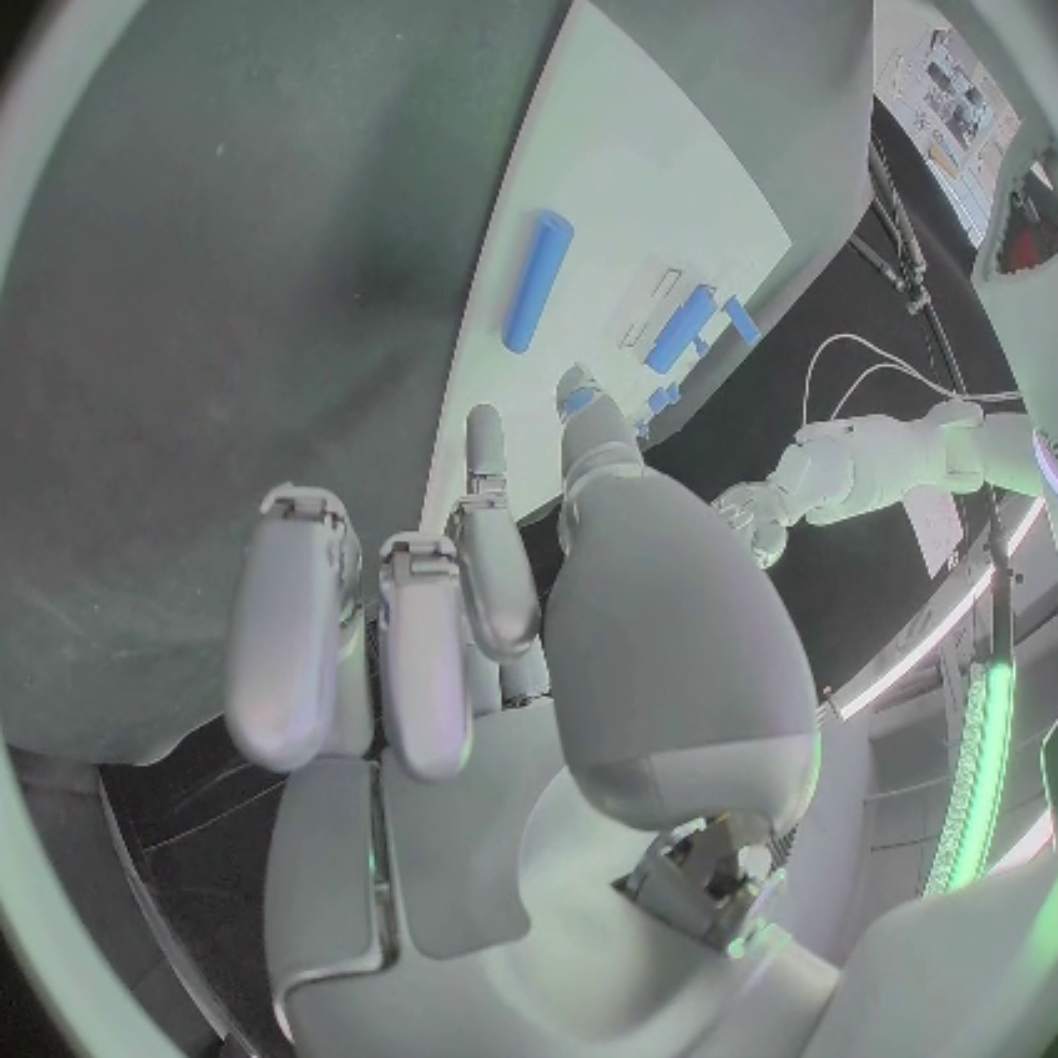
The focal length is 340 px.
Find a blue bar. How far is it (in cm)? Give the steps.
Position in the image: (535, 280)
Edge pixels: (517, 352), (557, 216)
Apparent size = sqrt((557 - 517)^2 + (352 - 216)^2) = 142 px
Real size ≈ 4.8 cm
Depth = focal length * real size / apparent size = 340 * 4.8 / 142 = 11.5 cm
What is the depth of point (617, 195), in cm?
11.8
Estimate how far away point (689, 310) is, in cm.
19.7
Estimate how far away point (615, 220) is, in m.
0.130
